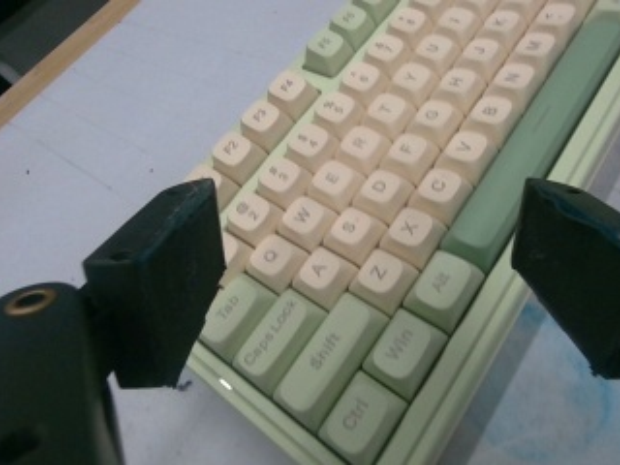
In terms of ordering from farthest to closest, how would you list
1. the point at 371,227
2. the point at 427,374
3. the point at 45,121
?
the point at 45,121 → the point at 371,227 → the point at 427,374

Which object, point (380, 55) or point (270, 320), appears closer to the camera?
point (270, 320)

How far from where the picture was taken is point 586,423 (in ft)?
0.392

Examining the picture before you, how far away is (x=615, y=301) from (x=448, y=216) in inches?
2.85

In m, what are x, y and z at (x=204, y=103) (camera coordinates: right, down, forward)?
(-0.065, -0.080, 0.269)

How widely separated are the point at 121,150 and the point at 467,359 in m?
0.241

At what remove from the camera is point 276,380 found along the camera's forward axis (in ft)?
0.439

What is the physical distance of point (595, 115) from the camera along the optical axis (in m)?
0.145

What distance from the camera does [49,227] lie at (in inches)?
10.17

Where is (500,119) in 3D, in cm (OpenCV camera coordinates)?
(7.0, -4.2, 14.8)

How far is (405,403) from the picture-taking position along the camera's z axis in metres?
0.121

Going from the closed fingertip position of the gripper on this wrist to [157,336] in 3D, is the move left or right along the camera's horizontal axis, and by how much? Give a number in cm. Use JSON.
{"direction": "left", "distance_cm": 4.2}

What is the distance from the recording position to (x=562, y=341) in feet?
0.434

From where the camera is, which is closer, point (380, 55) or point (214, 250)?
point (214, 250)

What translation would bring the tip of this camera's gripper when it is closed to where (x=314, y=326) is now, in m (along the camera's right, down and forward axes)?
(-0.013, 0.035, 0.032)

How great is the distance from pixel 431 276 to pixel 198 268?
72 millimetres

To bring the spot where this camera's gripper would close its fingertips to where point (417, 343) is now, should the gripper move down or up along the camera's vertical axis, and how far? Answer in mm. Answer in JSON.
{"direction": "down", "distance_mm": 37}

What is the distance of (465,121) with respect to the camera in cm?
15.7

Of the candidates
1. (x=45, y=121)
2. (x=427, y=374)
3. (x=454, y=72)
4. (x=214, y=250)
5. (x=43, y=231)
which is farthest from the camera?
(x=45, y=121)

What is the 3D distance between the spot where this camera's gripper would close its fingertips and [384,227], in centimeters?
4.4

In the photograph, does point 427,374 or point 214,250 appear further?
point 427,374

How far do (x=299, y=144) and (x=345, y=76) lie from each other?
3.9 cm

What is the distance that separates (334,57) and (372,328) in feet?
0.411

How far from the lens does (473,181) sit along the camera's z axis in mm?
145

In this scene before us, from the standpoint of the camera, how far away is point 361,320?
0.130 m

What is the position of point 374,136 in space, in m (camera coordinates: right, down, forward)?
(0.026, -0.038, 0.164)

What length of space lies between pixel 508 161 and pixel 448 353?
70 mm
